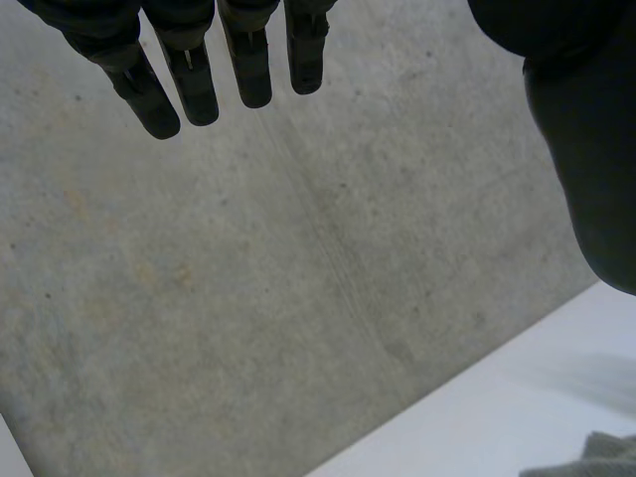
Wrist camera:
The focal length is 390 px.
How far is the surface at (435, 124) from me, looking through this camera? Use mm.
783 mm
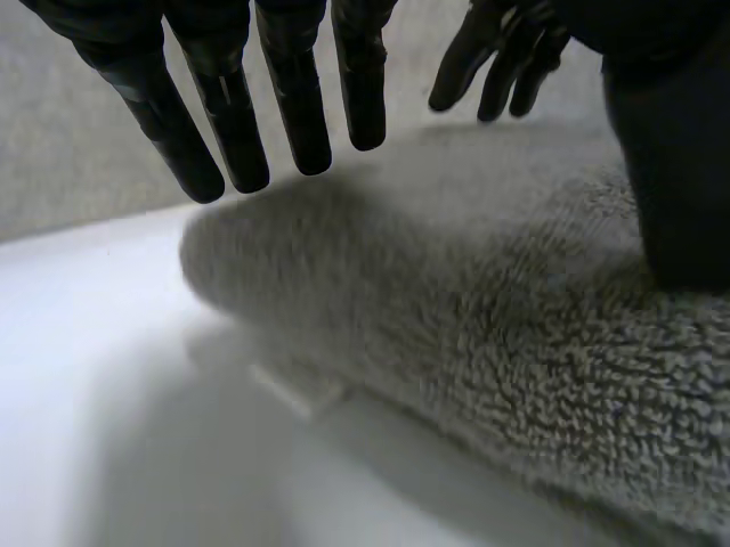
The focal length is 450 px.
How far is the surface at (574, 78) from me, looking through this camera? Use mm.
970 mm
